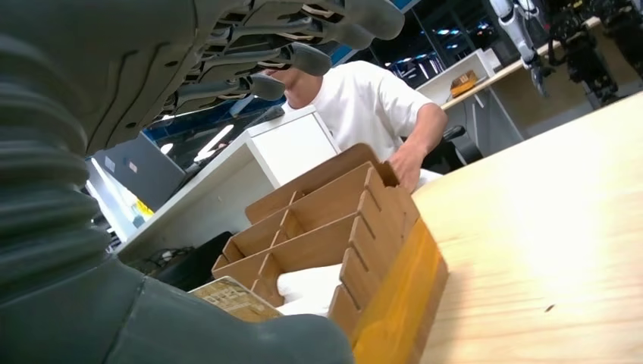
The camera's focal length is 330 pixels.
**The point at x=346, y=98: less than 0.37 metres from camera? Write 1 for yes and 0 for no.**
0

